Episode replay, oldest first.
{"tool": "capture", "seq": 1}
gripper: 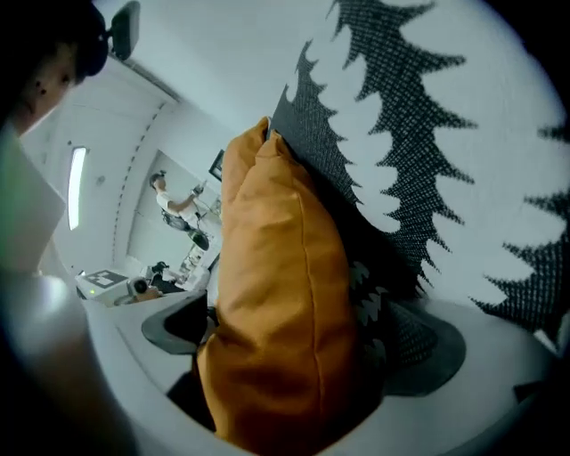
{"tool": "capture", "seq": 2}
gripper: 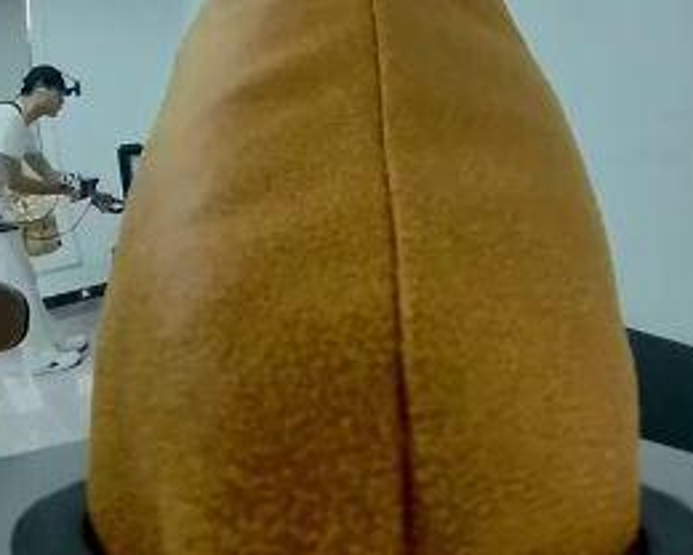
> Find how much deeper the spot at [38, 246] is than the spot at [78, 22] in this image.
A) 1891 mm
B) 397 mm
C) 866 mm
B)
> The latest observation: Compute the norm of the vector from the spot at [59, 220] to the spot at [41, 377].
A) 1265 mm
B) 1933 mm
A)
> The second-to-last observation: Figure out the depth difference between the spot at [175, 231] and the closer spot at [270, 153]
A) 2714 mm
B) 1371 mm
A)
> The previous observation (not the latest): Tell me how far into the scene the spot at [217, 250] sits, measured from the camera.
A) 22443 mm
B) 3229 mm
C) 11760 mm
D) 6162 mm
B)
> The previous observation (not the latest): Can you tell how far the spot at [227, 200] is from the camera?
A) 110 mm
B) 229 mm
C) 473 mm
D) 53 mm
C)
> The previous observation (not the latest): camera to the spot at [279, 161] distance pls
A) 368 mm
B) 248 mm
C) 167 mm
C)
